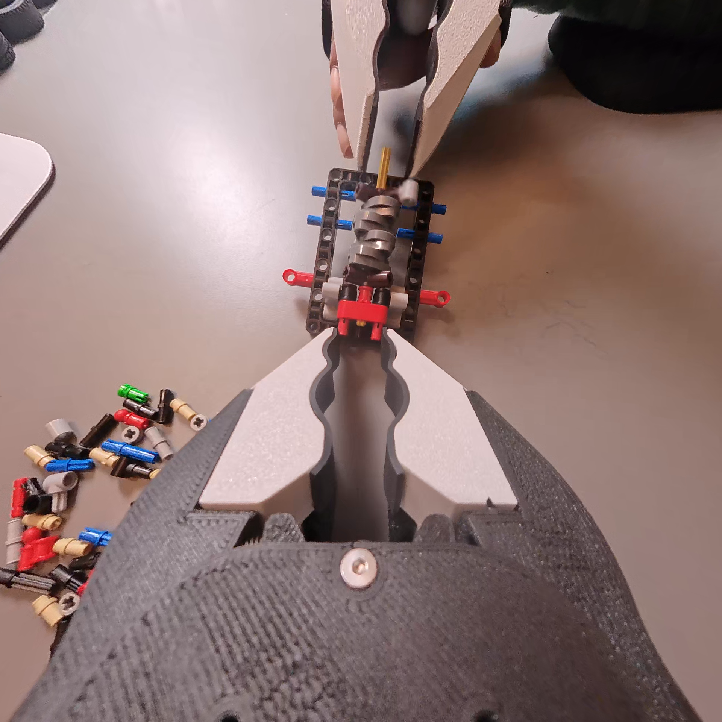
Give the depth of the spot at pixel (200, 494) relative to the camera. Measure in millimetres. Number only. 65
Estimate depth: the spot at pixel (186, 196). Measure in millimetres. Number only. 190
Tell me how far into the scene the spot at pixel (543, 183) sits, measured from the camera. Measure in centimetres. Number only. 20.9
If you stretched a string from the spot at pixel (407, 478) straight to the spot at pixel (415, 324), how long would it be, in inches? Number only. 3.9
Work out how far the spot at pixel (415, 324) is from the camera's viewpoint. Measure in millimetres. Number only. 155
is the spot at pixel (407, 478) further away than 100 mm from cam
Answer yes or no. no
